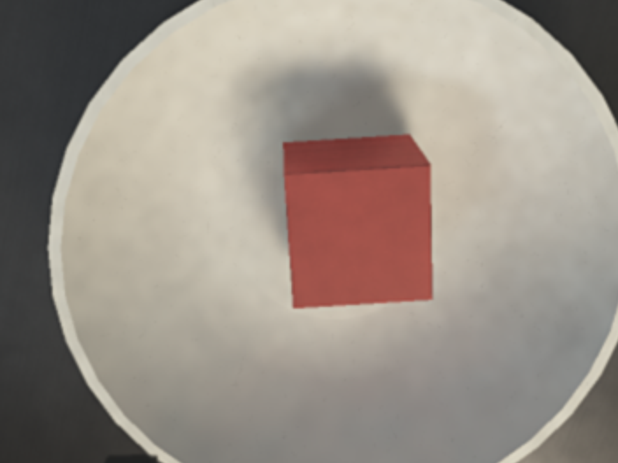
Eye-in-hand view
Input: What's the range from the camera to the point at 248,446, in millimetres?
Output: Depth: 252 millimetres.
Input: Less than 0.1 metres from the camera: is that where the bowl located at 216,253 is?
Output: No.
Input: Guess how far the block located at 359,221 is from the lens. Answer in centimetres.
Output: Roughly 22 centimetres from the viewpoint.
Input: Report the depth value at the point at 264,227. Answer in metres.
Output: Depth: 0.26 metres.
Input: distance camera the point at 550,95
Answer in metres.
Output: Somewhere near 0.22 metres.
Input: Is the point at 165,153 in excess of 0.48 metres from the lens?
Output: No.
